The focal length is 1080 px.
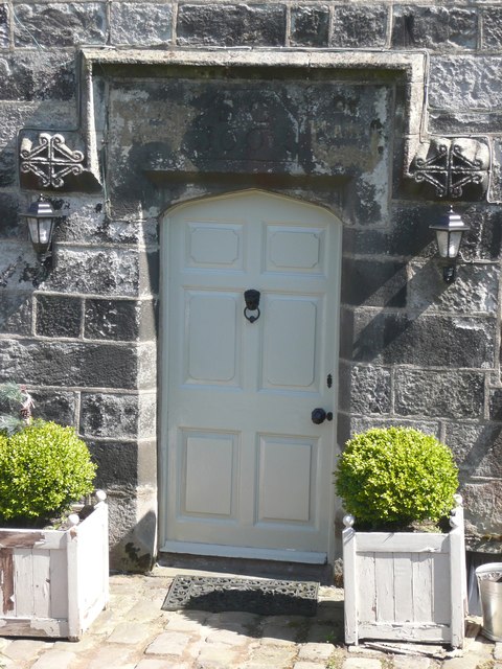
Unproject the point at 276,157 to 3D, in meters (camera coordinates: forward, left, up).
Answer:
(5.80, -0.14, 0.95)

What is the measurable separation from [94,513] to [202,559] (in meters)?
0.98

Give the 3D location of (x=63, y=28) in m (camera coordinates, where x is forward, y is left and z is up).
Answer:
(5.86, 1.02, 1.66)

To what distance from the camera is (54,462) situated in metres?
5.41

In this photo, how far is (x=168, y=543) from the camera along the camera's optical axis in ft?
20.9

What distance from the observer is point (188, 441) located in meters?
6.31

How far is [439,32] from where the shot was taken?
5590mm

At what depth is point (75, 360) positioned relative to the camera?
6.12 m

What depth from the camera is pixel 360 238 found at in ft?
19.0

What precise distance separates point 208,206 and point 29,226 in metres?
1.00

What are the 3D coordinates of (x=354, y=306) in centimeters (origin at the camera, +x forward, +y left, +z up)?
(586, -56, 15)

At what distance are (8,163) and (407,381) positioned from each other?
8.21 ft

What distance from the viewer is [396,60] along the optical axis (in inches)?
219

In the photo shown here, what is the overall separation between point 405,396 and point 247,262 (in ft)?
3.81

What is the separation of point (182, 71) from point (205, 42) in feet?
0.64

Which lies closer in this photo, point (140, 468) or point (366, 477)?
point (366, 477)

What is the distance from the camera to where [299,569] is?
6.22 meters

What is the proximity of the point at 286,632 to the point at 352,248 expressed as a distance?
6.68 ft

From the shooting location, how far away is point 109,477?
615 cm
